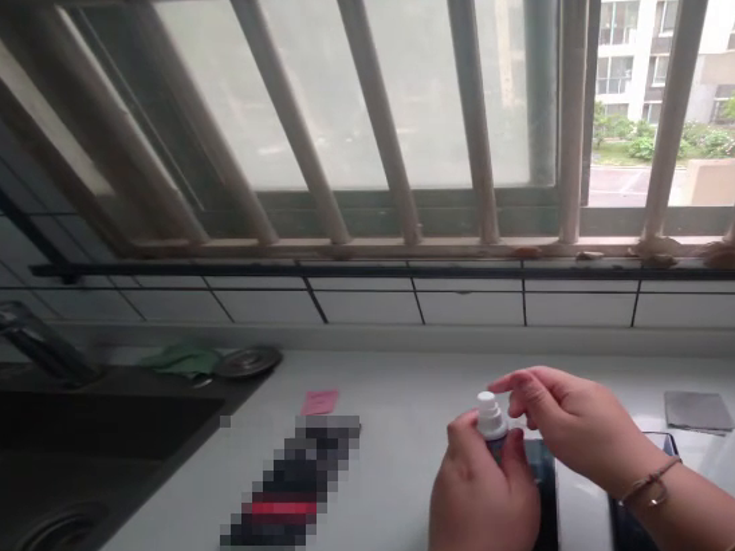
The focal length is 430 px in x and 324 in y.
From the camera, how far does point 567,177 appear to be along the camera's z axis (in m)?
0.45

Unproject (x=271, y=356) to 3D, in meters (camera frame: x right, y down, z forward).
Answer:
(-0.131, 0.167, 0.729)

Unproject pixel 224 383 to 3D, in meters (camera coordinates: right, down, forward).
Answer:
(-0.186, 0.208, 0.700)

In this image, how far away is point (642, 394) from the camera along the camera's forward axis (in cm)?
56.3

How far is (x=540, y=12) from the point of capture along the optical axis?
0.46 meters

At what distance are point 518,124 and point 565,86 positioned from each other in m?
0.18

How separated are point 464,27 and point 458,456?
0.50m

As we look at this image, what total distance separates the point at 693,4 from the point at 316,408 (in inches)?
27.01

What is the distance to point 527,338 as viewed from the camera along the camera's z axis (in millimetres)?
590

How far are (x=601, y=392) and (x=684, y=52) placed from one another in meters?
0.41

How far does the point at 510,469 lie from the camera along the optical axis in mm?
308

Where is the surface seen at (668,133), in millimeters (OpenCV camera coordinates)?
(298, -196, 376)

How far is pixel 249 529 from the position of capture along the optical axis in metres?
0.44

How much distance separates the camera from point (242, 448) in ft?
1.72

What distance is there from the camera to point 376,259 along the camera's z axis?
0.61 metres

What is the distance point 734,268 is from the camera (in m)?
0.41
